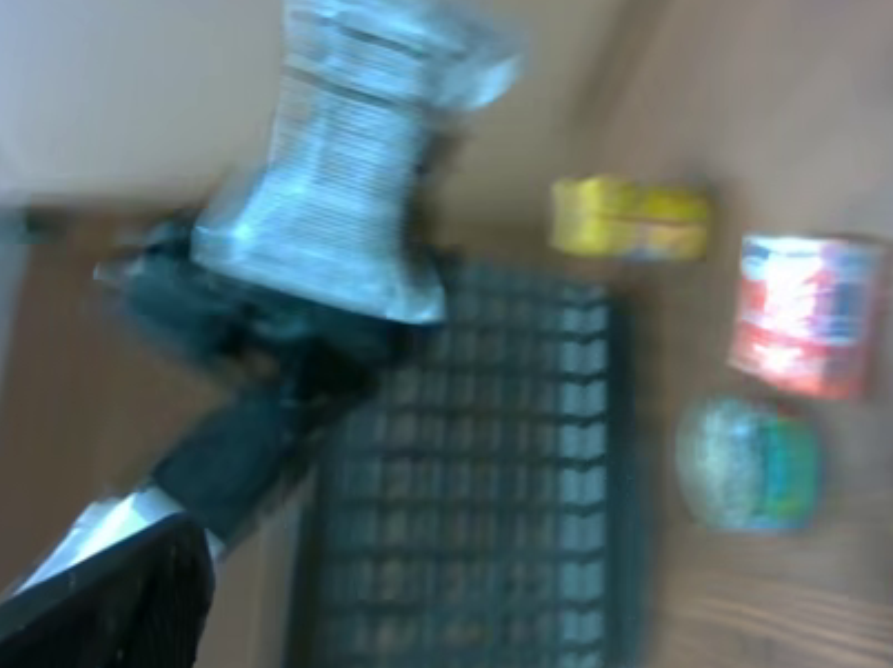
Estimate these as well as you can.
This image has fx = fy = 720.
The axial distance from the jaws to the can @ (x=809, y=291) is 0.223 meters.
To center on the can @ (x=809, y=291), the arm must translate right.
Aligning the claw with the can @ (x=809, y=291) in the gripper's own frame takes 0.112 meters to the right and 0.065 meters down.
